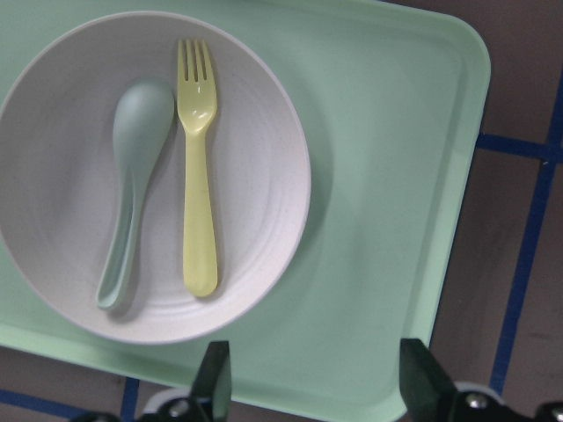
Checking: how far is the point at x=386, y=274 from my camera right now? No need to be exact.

That's 27 centimetres.

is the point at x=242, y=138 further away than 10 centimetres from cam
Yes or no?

yes

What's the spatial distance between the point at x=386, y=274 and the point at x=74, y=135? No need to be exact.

Roughly 22 centimetres in a straight line.

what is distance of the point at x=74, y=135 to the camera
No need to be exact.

It's roughly 27 centimetres from the lens.

